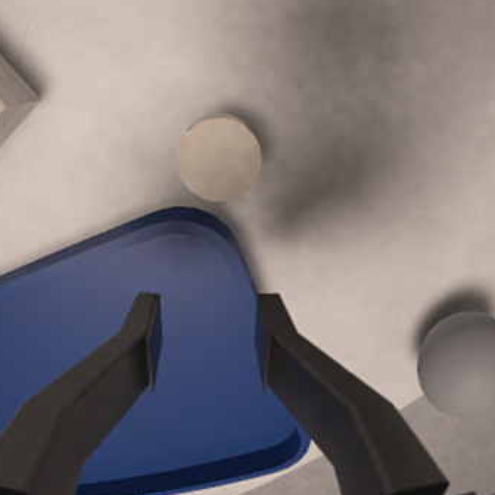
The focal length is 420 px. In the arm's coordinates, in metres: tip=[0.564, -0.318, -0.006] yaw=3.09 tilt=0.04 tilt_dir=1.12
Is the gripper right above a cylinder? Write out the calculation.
Cylinder: pixel (218, 158)
Spot straight below the gripper: (210, 253)
Offset right in the image ≈ 0.003 m
Offset up in the image ≈ 0.056 m
Image right, in the arm's axes = (cos(yaw), sin(yaw)) = (cos(3.09), sin(3.09)) = (-0.999, 0.052)
Image up, in the arm's axes = (-sin(yaw), cos(yaw)) = (-0.052, -0.999)
Move = offset right × image right + offset up × image up = 0.003 × (-0.999, 0.052) + 0.056 × (-0.052, -0.999) = (-0.006, -0.056) m
New position = tip + move = (0.564, -0.318) + (-0.006, -0.056) = (0.558, -0.374) m
Distance to move = √((-0.006)² + (-0.056)²) = 0.056 m
Lined up (within 0.02 m)? 0.056 ≥ 0.02, so no
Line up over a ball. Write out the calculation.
Ball: pixel (467, 364)
Spot straight below the gripper: (210, 253)
Offset right in the image ≈ 0.141 m
Offset up in the image ≈ -0.045 m
Image right, in the arm's axes = (cos(yaw), sin(yaw)) = (cos(3.09), sin(3.09)) = (-0.999, 0.052)
Image up, in the arm's axes = (-sin(yaw), cos(yaw)) = (-0.052, -0.999)
Move = offset right × image right + offset up × image up = 0.141 × (-0.999, 0.052) + (-0.045) × (-0.052, -0.999) = (-0.139, 0.052) m
New position = tip + move = (0.564, -0.318) + (-0.139, 0.052) = (0.425, -0.266) m
Distance to move = √((-0.139)² + 0.052²) = 0.148 m
Lined up before moving (within 0.02 m)? 0.148 ≥ 0.02, so no
